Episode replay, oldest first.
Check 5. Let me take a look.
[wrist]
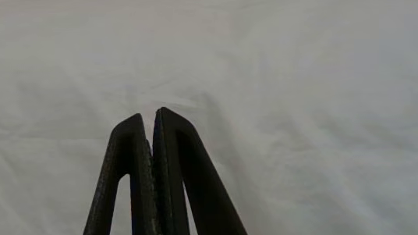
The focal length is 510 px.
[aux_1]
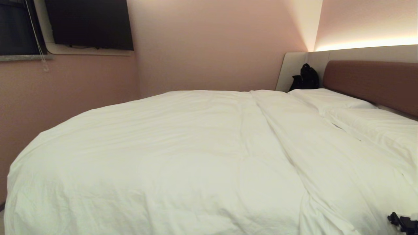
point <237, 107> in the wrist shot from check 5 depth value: 45.6 cm.
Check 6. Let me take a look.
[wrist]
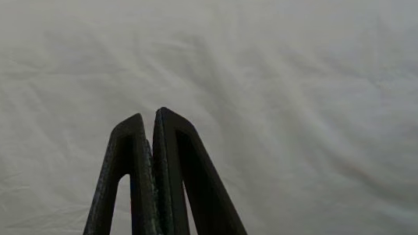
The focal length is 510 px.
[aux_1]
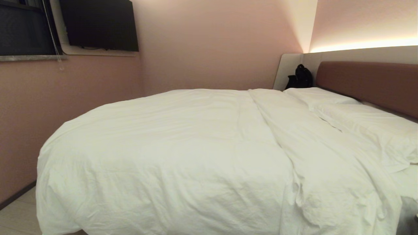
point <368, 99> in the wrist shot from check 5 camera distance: 46.6 cm.
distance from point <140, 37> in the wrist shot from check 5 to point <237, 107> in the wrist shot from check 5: 11.7 cm.
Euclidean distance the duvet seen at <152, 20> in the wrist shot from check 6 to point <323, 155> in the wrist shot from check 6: 24.1 cm.
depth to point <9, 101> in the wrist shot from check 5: 45.4 cm.
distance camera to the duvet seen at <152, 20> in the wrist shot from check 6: 59.1 cm.
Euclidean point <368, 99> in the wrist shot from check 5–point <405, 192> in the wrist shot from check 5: 8.2 cm.
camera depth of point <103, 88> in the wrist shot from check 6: 57.5 cm.
